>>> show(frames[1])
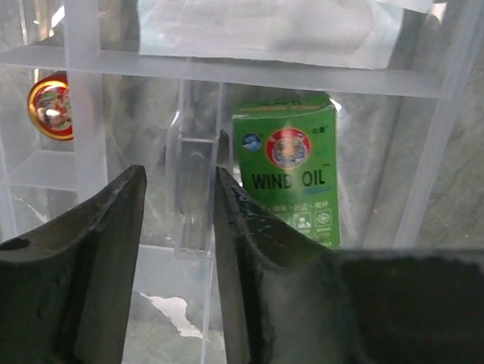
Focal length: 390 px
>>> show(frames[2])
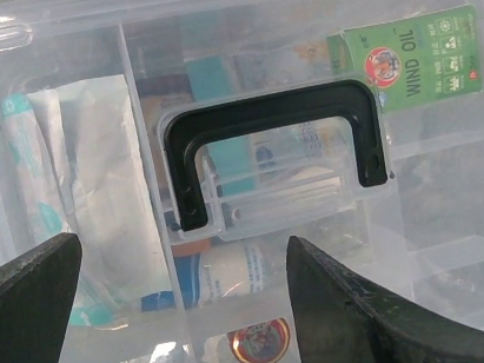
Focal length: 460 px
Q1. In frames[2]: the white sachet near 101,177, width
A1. approximately 1.0in

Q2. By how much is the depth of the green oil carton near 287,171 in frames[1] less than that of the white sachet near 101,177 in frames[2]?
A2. 1.1in

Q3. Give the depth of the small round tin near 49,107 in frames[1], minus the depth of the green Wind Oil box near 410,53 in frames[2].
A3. -0.9in

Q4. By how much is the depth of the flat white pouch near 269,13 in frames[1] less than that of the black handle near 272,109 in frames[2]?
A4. 1.2in

